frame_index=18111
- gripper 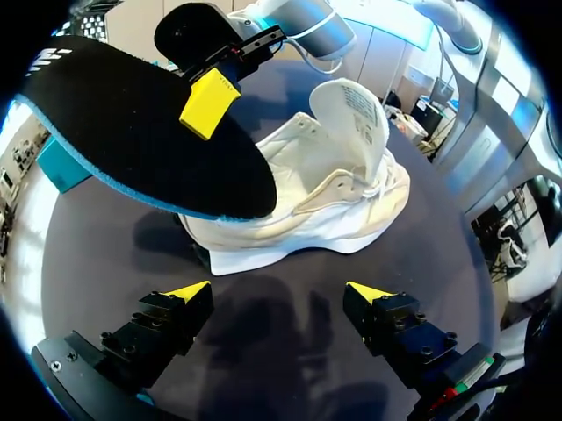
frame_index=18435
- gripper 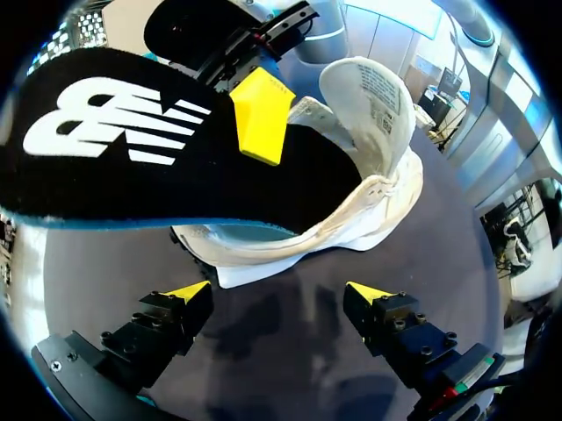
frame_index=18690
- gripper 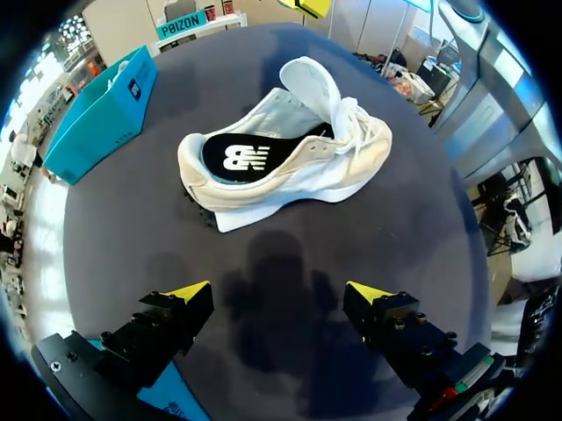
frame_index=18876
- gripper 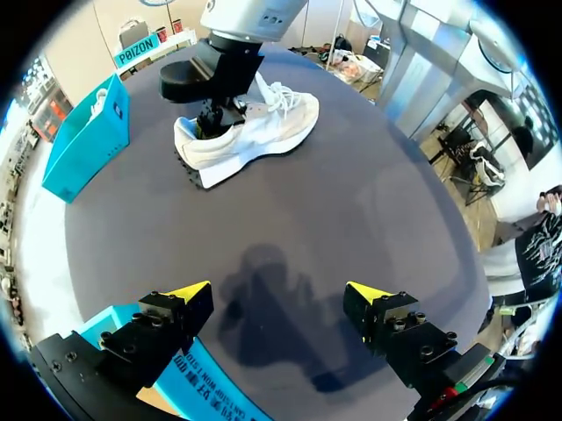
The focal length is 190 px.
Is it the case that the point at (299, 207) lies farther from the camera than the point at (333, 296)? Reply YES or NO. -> YES
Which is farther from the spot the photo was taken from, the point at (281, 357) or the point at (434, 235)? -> The point at (434, 235) sits farther back.
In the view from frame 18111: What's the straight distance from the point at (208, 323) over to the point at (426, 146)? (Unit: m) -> The distance is about 2.778 m.
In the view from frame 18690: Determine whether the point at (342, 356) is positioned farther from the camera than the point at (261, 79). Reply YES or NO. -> NO
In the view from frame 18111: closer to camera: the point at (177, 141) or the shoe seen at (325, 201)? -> Pretty sure it's the point at (177, 141).
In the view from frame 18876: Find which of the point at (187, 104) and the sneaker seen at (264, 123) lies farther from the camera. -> The point at (187, 104) sits farther back.
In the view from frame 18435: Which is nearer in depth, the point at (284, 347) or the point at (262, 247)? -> The point at (262, 247) is in front.
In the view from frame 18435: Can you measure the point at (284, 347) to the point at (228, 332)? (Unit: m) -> Straight line: 0.055 m.
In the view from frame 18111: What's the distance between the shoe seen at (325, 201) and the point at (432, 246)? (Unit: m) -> That's roughly 0.243 m.
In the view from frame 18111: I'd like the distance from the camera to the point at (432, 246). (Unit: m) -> 0.221 m or so.
